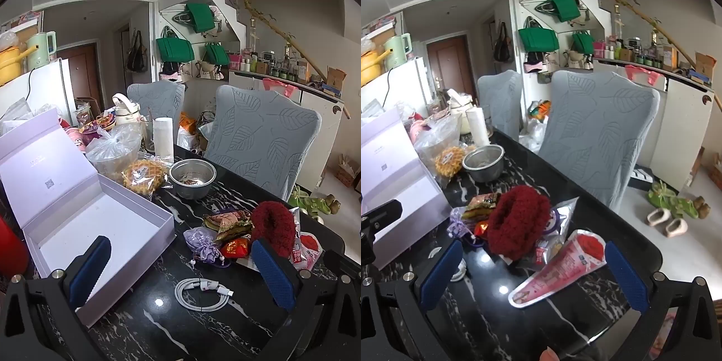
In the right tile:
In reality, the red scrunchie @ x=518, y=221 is 3 in wide.
